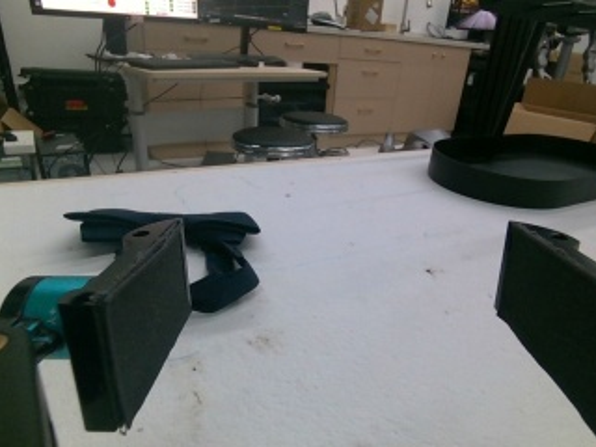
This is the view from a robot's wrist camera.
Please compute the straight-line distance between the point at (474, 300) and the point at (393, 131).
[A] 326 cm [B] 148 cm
A
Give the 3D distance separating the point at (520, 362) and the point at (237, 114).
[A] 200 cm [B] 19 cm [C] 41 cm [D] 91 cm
A
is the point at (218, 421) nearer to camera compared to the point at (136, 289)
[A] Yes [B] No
B
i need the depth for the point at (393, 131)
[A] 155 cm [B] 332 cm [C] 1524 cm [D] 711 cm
B
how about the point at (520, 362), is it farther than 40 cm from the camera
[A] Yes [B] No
B
